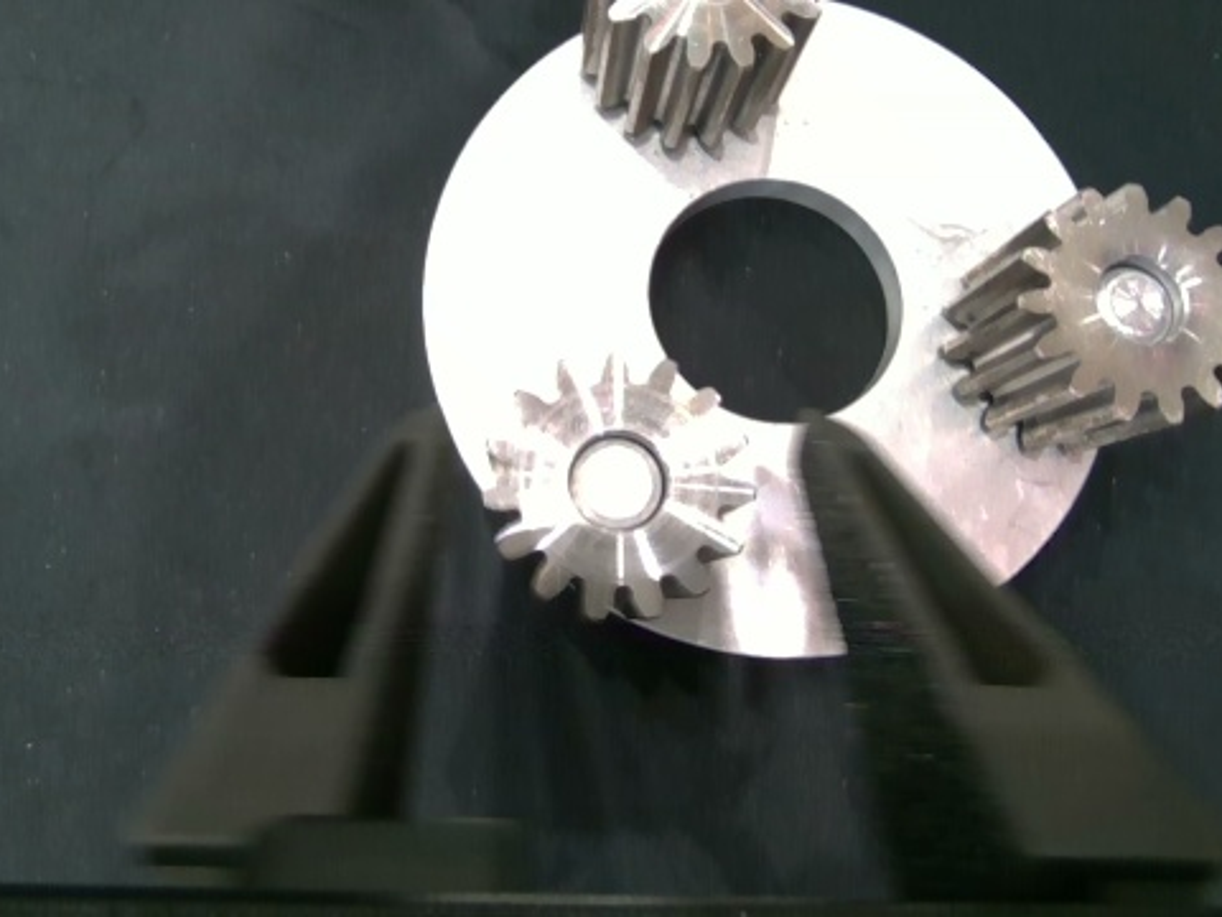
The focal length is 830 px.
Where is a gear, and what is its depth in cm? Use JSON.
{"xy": [1098, 317], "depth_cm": 13.3}
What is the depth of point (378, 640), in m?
0.080
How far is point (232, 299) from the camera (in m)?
0.163
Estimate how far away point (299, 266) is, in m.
0.165
